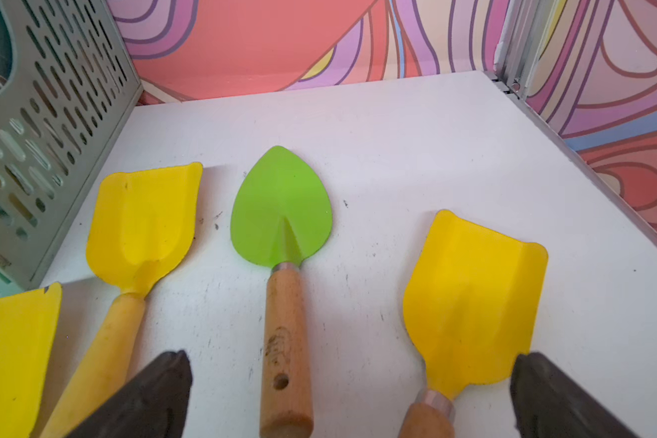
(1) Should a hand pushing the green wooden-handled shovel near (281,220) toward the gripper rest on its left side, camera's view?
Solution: yes
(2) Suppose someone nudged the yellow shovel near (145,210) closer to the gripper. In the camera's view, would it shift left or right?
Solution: right
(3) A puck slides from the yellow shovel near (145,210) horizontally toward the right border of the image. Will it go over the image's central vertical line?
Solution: yes
